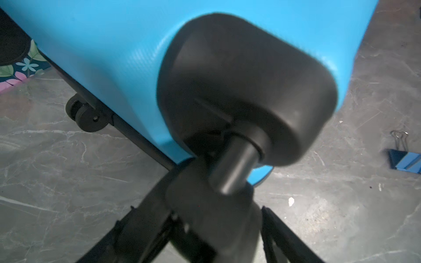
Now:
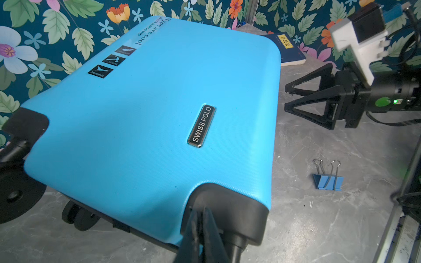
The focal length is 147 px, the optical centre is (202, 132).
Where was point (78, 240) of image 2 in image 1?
[90, 185]
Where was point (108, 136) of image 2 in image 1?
out of view
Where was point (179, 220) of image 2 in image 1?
moved
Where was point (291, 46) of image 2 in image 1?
out of view
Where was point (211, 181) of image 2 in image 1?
moved
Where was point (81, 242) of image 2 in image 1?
[93, 187]
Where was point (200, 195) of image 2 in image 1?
moved
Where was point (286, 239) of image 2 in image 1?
[340, 223]
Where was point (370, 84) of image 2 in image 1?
out of view
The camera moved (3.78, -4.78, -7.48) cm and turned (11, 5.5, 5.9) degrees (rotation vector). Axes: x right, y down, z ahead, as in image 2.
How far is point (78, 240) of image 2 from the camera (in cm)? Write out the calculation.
Match in image 1: (90, 185)
Lens distortion: small, but non-square pixels can throw off triangulation
Depth by eye ≈ 29.3 cm
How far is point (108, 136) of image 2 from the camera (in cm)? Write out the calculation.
Match in image 1: out of view, so can't triangulate
Depth by eye ≈ 13.1 cm
